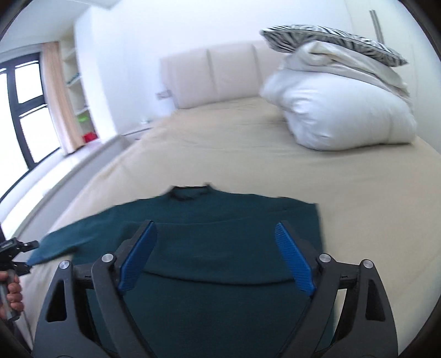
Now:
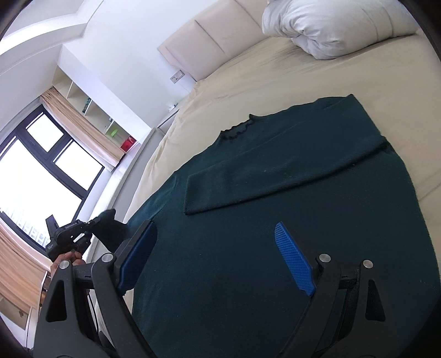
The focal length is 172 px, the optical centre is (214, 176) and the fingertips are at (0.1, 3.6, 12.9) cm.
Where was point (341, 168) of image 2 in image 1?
[270, 282]
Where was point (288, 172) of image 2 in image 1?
[219, 267]
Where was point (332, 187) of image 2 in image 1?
[255, 296]
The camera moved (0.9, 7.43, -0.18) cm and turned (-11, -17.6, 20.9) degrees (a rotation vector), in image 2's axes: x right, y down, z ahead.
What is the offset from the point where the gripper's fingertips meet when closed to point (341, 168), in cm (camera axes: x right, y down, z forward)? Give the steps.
In image 1: (270, 282)
Lens distortion: too large to triangulate
Estimated depth ≈ 17.6 cm
Right of the camera ≈ 16.3 cm
Down from the camera ≈ -1.0 cm
Offset = (right, down, depth) − fingertips = (16.3, -1.0, 17.6) − (0.1, 3.6, 12.9) = (16.2, -4.6, 4.7) cm
If I closed now, would that point be between the fingertips? no
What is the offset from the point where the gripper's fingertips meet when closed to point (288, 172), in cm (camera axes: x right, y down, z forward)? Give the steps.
In image 1: (219, 267)
Lens distortion: too large to triangulate
Estimated depth ≈ 22.9 cm
Right of the camera ≈ 10.6 cm
Down from the camera ≈ -0.6 cm
Offset = (right, down, depth) − fingertips = (10.6, -0.6, 22.9) − (0.1, 3.6, 12.9) = (10.5, -4.2, 10.0) cm
If I closed now, would that point be between the fingertips? no
